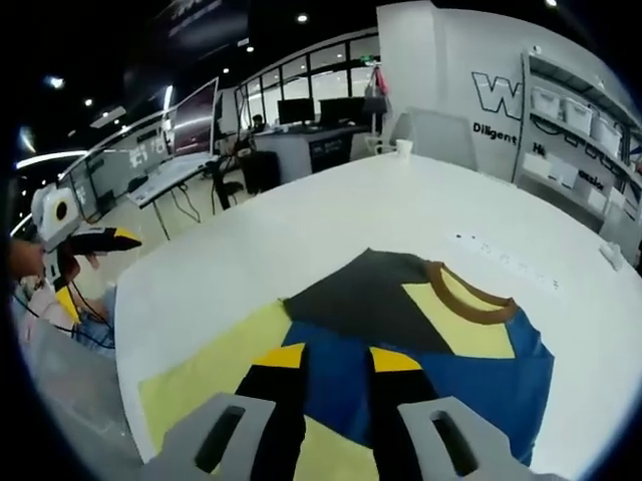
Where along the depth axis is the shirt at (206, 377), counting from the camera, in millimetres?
I'd estimate 169 mm.
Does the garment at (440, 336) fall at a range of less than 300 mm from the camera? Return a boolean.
True
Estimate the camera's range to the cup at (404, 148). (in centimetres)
Maybe 74.9 cm.
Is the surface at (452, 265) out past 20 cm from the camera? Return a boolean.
True
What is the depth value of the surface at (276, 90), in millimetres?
Looks like 3966 mm.
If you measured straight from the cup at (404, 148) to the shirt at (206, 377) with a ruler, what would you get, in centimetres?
I get 90.4 cm.
